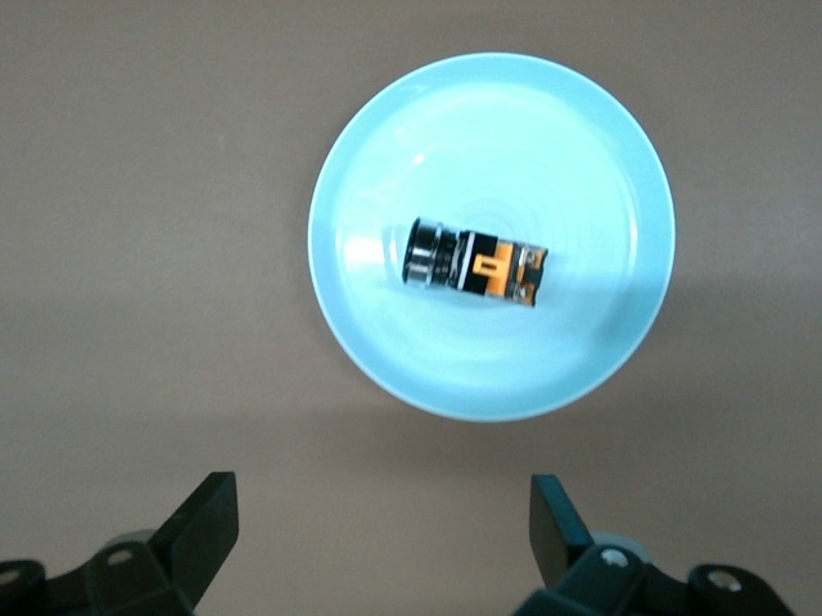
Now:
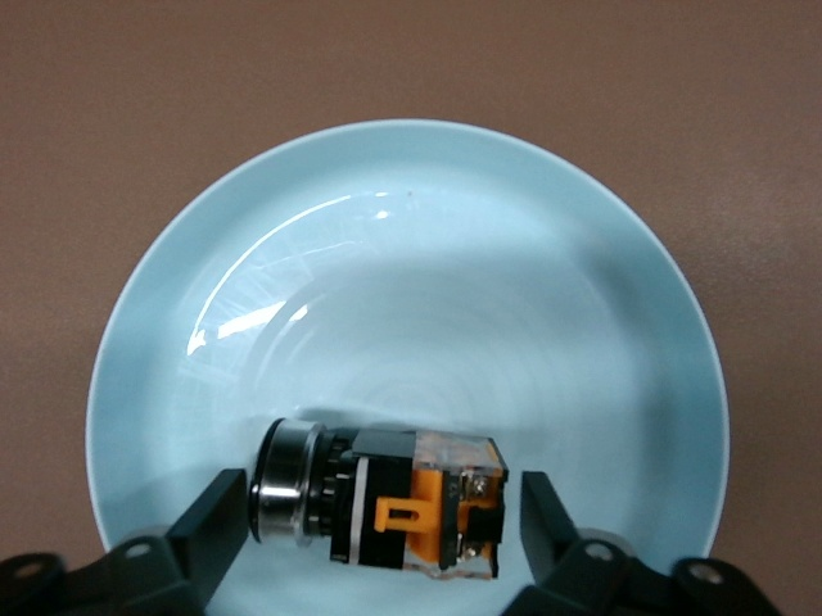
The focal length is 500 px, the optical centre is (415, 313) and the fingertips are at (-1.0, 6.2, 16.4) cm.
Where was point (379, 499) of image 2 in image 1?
[477, 255]
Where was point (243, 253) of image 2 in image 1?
[394, 133]
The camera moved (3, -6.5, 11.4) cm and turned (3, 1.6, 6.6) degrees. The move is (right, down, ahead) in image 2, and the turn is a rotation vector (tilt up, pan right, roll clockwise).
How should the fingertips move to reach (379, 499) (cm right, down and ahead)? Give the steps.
Match in image 1: (477, 255)
Lens distortion: small
With the camera's turn undone = (477, 255) rotated by (-3, -1.6, -6.6) degrees = (457, 276)
Parallax in y = 276 - 499 = -223 px
Pixels from centre = 276 - 313 = -37 px
Depth = (focal length * move down - pixels from centre * move ahead) / parallax = (500 * (-6.5) - (-37) * 11.4) / (-223) = (-3250 - (-421.8)) / (-223) = -2828.2 / (-223) = 12.7 cm
Right of the camera = (x - centre x) * depth / focal length = (379 - 415) * 12.7 / 500 = -0.9 cm
Down from the camera = (y - centre y) * depth / focal length = (499 - 313) * 12.7 / 500 = 4.7 cm
Offset = (right, down, depth) - fingertips = (-0.9, 4.7, 12.7) - (-1.0, 6.2, 16.4) = (0.1, -1.5, -3.7) cm
Between the fingers? maybe
